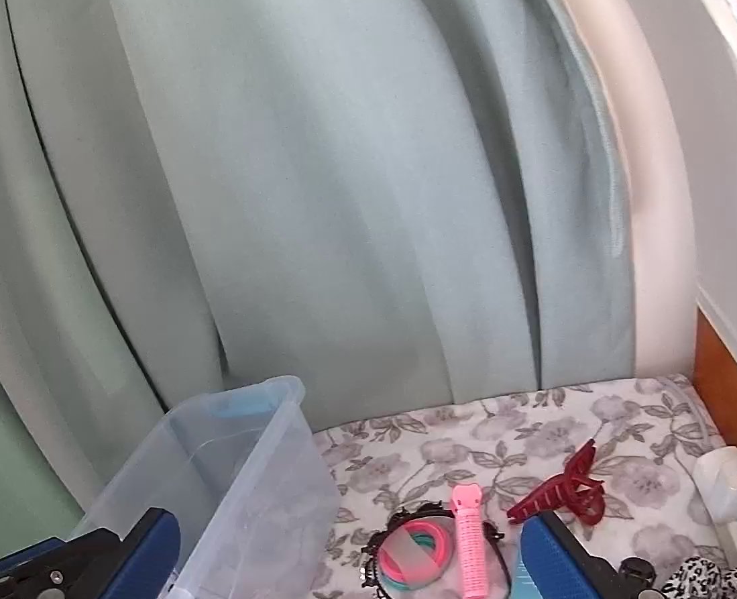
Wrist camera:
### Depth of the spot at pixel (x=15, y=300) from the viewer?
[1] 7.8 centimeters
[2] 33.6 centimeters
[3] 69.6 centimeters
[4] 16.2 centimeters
[2]

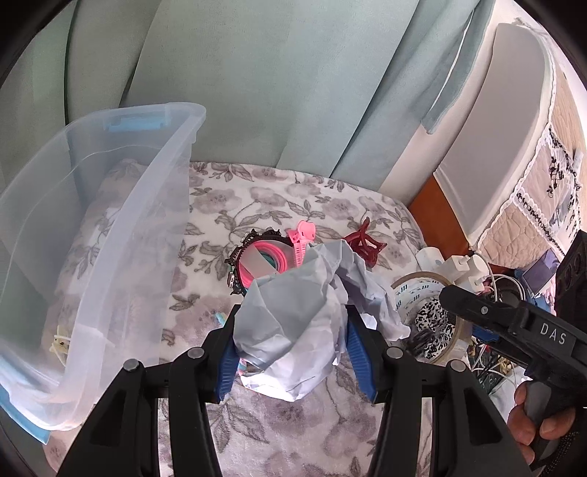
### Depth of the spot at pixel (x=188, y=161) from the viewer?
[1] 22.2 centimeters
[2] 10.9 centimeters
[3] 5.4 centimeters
[1]

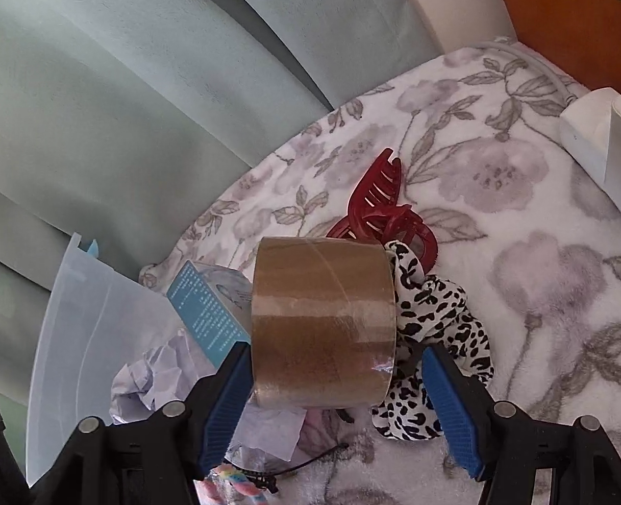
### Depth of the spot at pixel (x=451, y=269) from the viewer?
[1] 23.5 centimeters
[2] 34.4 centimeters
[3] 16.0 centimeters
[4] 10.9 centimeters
[3]

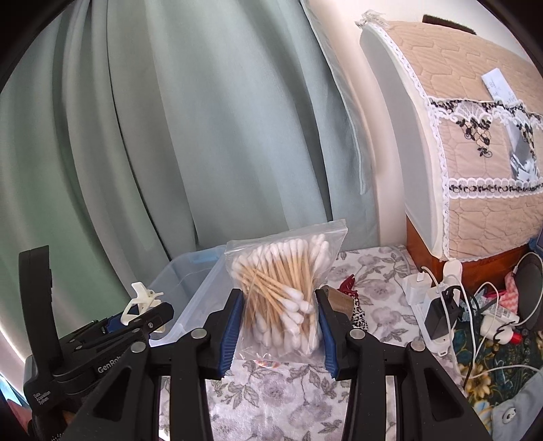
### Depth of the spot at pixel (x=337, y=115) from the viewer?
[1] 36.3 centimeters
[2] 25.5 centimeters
[1]

